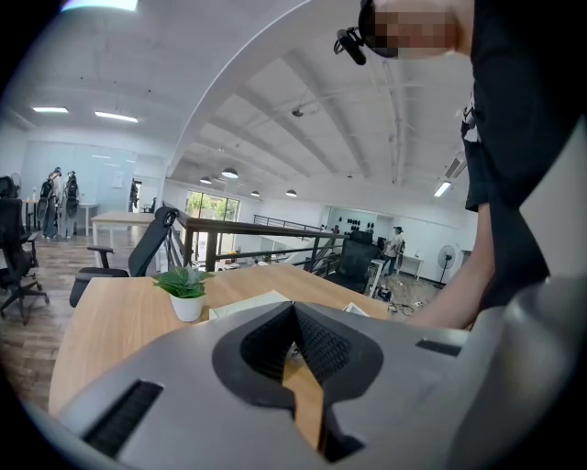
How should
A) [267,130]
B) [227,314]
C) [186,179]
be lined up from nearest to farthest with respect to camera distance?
[227,314] < [267,130] < [186,179]

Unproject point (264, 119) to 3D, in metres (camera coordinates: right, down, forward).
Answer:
(-0.745, -3.042, 2.981)

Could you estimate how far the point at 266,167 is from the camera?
557.0cm

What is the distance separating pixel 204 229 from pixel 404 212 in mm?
5906

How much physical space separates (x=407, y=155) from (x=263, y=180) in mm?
5772

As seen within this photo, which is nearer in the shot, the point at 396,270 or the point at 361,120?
the point at 361,120

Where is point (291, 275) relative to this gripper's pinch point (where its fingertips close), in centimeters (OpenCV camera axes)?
(-2.0, 21.1, 78.2)

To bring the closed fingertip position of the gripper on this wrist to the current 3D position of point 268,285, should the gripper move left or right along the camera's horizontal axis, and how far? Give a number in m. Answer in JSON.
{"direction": "left", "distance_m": 0.138}

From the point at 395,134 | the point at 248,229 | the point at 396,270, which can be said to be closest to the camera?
the point at 248,229

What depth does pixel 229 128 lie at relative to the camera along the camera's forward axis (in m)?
3.214

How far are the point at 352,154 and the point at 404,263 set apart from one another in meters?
4.180

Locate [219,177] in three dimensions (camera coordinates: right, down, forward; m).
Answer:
(-3.267, -2.591, 5.507)

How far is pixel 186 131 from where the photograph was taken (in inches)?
58.54

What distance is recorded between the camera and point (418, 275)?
3821mm

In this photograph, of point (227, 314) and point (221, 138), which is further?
point (221, 138)

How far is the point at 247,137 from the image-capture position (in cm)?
363.2

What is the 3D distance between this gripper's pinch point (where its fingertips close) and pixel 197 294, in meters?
0.354

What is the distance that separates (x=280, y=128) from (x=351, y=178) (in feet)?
11.368

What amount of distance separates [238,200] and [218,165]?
1.776 m

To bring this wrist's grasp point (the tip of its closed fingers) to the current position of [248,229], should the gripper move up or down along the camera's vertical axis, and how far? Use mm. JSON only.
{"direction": "up", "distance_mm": 95}

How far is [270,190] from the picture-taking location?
6.314 metres

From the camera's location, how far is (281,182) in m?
6.346

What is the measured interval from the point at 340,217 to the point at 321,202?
1.026 metres

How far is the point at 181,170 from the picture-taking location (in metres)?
4.383

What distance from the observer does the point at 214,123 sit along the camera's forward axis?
9.406ft

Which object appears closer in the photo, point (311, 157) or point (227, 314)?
point (227, 314)

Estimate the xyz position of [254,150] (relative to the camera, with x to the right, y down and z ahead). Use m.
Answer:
(-1.375, -3.061, 4.408)
